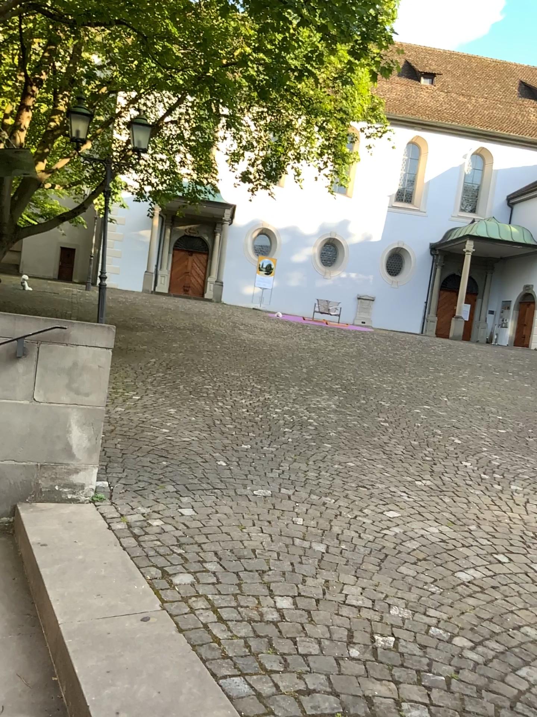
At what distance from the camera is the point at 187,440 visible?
4.53 metres

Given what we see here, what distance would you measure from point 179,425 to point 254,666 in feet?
10.5

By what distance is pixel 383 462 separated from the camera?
4.69 metres

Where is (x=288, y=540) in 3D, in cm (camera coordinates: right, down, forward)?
(10, 91, 286)

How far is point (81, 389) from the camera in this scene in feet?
10.1

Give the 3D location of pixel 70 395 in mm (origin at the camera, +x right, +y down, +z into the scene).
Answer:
(-1009, 226, 3059)

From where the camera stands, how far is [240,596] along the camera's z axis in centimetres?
222

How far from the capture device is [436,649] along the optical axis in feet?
6.75

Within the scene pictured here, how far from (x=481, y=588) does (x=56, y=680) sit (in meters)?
1.78

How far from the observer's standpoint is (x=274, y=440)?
4887 mm

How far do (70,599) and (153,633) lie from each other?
0.36 meters

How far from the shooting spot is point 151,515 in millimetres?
2955

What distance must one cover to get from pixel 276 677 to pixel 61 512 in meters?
1.51

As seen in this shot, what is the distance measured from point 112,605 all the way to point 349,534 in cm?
140

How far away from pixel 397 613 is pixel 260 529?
0.87m

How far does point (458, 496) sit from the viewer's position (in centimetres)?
403

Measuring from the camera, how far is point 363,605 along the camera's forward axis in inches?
90.9

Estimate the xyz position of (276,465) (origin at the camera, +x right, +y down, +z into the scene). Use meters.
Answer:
(0.07, 0.80, 4.20)
